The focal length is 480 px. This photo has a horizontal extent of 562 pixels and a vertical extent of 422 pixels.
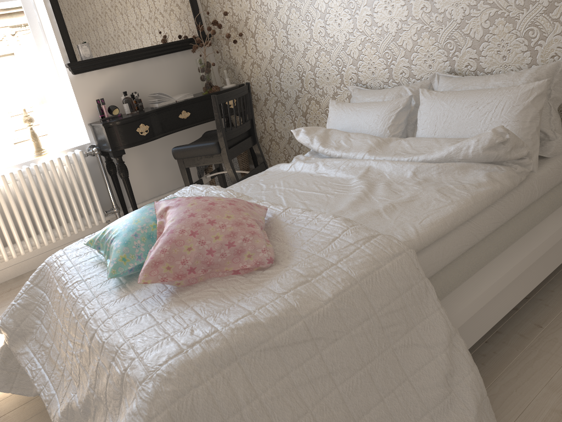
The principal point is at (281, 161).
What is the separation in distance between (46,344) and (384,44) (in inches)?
78.2

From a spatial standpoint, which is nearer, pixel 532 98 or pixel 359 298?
pixel 359 298

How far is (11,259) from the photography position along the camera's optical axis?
3137 millimetres

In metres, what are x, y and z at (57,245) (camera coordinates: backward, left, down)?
(-3.30, 1.52, 0.57)

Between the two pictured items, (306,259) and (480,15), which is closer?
(306,259)

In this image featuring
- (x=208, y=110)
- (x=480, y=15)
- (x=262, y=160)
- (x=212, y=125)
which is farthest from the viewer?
(x=212, y=125)

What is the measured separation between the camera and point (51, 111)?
136 inches

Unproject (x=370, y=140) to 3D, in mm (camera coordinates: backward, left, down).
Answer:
(-2091, -388, -94)

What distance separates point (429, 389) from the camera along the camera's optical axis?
3.60ft

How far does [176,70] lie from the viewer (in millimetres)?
3728

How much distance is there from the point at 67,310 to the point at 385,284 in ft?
3.09

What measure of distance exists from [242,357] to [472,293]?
705mm

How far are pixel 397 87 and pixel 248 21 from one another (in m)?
1.42

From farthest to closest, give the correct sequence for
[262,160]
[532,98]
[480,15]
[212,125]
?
[212,125], [262,160], [480,15], [532,98]

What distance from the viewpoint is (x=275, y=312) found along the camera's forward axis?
105cm

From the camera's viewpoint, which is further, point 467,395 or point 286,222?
point 286,222

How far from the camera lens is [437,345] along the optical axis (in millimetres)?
1138

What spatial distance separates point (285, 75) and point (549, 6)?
5.68 ft

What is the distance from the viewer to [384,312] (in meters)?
1.11

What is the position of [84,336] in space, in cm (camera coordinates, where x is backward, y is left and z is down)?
(-126, 51, 45)

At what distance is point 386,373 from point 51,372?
1.03m

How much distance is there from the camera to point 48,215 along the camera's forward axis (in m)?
3.26

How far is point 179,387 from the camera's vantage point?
918mm
